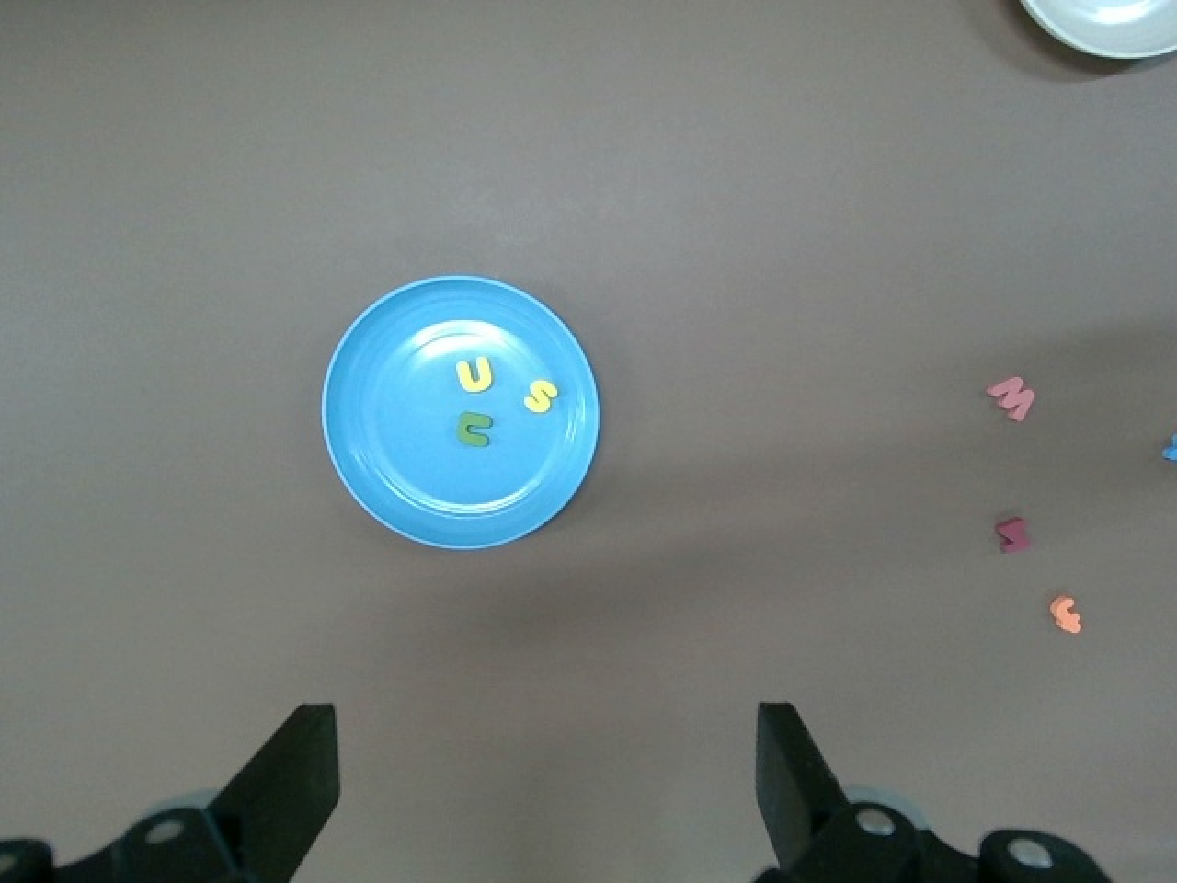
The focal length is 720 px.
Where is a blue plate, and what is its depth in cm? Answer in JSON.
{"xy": [460, 390], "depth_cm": 52.5}
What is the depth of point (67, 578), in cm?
54.1
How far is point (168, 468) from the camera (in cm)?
53.1
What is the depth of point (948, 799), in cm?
60.7
